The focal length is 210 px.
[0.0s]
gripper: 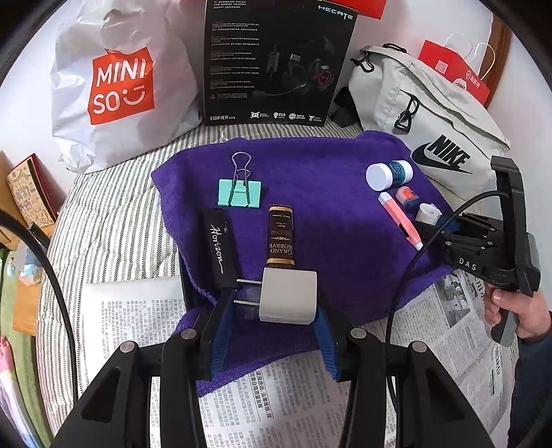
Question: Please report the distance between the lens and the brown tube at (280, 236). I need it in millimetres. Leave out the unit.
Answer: 185

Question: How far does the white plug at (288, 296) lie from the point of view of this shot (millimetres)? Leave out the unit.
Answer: 101

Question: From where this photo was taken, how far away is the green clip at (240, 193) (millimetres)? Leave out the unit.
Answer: 202

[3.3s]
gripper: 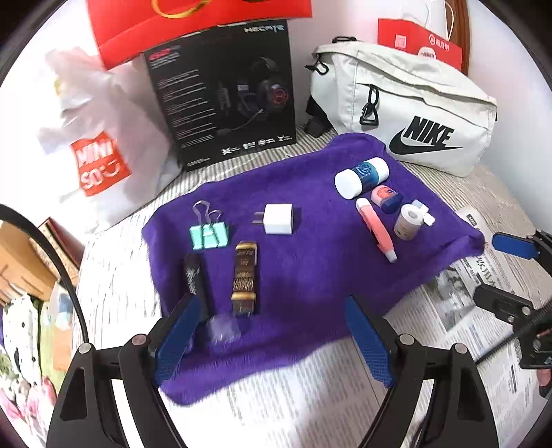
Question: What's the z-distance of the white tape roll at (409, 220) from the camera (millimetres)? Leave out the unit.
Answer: 191

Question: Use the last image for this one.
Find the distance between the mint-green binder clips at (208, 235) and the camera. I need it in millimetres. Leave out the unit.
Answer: 230

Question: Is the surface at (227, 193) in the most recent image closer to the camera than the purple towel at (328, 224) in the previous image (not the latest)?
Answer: No.

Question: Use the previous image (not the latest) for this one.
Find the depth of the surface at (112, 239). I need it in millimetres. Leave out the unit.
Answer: 177

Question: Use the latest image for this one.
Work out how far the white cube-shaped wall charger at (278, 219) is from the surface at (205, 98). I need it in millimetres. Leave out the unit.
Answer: 218

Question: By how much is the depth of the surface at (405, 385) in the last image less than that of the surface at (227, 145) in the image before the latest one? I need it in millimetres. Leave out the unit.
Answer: 169

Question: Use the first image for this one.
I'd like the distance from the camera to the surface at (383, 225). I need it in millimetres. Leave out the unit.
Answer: 222

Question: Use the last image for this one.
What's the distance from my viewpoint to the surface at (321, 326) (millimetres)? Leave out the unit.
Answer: 173

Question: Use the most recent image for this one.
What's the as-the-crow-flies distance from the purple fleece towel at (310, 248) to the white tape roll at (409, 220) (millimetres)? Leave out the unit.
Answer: 114

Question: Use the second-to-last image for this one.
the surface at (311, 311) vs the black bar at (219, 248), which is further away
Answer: black bar at (219, 248)

